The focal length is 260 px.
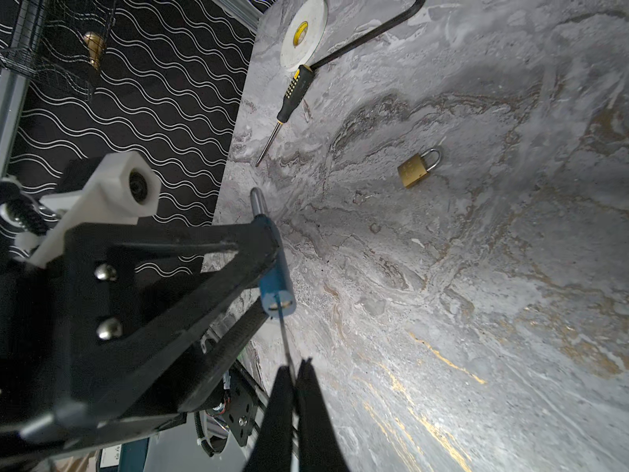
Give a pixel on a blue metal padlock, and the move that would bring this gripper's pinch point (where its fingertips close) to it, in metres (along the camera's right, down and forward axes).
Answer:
(276, 281), offset (-0.009, -0.030, 0.018)

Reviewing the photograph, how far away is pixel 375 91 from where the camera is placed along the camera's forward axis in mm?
334

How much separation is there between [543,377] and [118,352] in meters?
0.24

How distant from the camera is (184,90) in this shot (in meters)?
0.62

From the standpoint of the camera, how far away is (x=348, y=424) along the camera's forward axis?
0.28m

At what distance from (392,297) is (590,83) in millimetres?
208

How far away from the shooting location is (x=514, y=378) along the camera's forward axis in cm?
19.8

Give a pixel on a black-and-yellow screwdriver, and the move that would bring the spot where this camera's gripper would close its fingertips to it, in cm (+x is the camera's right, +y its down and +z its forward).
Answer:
(293,95), offset (-2.8, -26.8, 33.9)

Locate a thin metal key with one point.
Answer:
(285, 339)

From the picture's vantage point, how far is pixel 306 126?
42.6cm

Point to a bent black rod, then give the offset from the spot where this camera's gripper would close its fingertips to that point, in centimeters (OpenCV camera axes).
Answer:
[364, 40], offset (7.5, -29.9, 26.5)

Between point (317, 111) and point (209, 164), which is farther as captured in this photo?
point (209, 164)

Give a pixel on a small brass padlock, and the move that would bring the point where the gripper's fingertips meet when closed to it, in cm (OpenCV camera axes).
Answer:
(419,167), offset (10.9, -11.1, 16.9)

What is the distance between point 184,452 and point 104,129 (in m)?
0.64

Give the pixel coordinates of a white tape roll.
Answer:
[304, 34]

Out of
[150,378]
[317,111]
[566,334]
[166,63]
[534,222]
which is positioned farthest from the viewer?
[166,63]

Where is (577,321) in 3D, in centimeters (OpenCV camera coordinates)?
(16.6, 5.0, 18.2)

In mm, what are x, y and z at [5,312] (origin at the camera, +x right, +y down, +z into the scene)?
(-93, 22, 73)

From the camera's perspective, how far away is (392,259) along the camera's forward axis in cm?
27.9

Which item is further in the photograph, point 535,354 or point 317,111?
point 317,111

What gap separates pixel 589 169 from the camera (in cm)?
18.9

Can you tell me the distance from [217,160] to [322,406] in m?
0.71

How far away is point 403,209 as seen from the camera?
0.28 meters
